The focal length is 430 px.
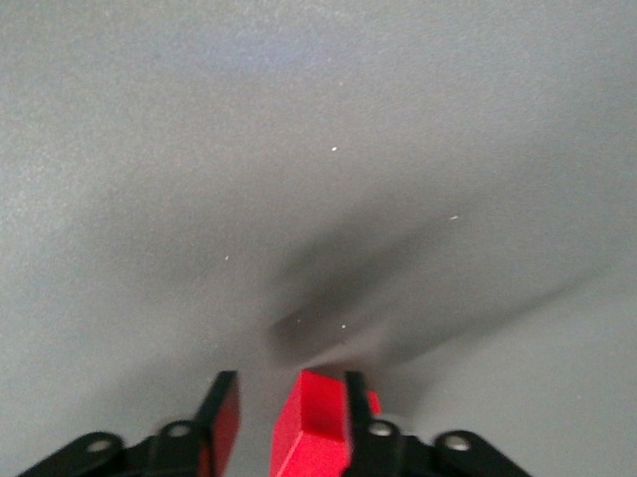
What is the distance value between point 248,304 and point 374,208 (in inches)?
2.38

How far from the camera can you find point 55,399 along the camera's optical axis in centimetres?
17.5

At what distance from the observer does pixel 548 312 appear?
0.568ft

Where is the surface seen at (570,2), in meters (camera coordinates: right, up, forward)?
(0.079, 0.074, 0.138)

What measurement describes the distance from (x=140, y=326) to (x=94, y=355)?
0.079ft

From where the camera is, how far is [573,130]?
151 mm

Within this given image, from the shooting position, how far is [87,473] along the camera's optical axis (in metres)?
0.097

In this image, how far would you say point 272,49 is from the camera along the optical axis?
13.9 centimetres

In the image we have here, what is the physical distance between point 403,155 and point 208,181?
6.9cm

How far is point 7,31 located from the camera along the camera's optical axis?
0.435 ft

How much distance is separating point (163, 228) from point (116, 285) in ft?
0.099

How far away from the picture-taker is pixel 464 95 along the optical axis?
146 mm

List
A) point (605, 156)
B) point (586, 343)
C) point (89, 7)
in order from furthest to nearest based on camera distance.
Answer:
1. point (586, 343)
2. point (605, 156)
3. point (89, 7)

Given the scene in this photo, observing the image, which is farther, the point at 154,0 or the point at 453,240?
the point at 453,240

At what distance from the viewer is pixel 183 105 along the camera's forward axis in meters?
0.143

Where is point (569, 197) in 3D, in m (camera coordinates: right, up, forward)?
(0.091, 0.015, 0.159)

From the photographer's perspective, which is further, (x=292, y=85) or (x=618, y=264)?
(x=618, y=264)
